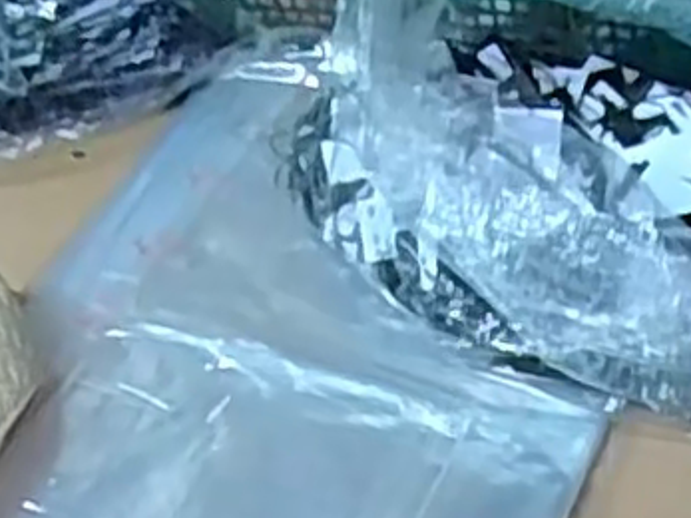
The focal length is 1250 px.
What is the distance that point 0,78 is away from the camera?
0.709 metres

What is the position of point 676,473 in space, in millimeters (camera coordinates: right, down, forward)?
(130, 85, 482)

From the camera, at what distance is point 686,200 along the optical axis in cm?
54.1

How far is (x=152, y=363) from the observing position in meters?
0.567

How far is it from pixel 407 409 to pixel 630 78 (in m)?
0.211

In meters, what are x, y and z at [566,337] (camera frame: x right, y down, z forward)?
(0.089, 0.032, 0.500)

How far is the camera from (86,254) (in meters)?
0.622

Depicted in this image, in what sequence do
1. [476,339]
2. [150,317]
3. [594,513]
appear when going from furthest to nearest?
1. [150,317]
2. [476,339]
3. [594,513]

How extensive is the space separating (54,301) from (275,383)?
117mm

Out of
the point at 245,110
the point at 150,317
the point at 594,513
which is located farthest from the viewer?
the point at 245,110

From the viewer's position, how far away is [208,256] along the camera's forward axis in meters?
0.618

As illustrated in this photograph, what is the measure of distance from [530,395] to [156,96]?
31.6 centimetres

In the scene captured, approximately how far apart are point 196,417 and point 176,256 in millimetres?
104

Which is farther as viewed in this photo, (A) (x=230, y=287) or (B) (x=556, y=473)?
(A) (x=230, y=287)

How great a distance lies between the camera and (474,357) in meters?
0.528

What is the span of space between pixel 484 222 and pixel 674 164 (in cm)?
11.5

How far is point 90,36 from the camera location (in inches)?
28.12

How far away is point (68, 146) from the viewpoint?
0.737 meters

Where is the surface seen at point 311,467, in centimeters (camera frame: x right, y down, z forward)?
(-1.3, 8.4, 51.0)

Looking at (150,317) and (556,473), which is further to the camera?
(150,317)

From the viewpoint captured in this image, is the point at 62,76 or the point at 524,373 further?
the point at 62,76

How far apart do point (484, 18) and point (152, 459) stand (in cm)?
29.0

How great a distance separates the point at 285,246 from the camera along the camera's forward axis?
61.4 cm
